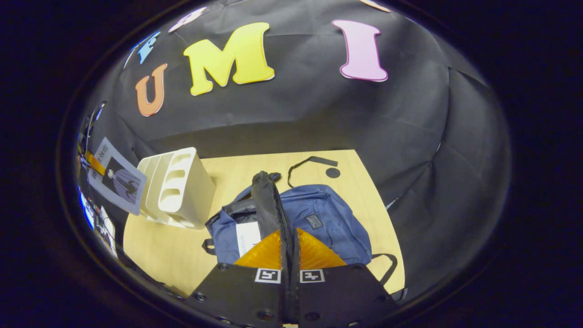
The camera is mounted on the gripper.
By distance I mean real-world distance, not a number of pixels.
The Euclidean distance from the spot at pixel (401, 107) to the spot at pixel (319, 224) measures 56.9 cm.
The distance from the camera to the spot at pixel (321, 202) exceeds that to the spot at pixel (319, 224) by 5.8 cm.
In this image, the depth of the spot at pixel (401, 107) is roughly 39.4 cm.
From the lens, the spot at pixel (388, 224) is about 36.5 cm away.
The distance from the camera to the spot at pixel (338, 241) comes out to 32.4 cm.
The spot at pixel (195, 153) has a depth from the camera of 42.2 cm.
